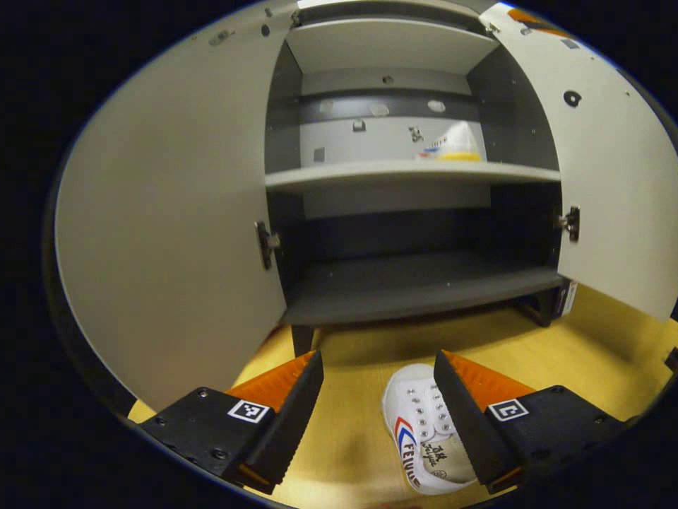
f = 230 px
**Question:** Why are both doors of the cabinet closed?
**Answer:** The cabinet doors are not closed; both of them are standing open.

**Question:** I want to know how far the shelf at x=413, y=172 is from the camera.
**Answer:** roughly 25.1cm

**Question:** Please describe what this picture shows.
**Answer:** The picture shows a two-jawed gripper with orange and black fingers in front of an open cabinet, with one white shoe on the yellowish surface below and another white item on the cabinet's shelf.

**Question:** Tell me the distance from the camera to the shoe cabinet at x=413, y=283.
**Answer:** roughly 33.0cm

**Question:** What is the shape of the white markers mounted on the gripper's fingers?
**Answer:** The white markers on the gripper's fingers are square.

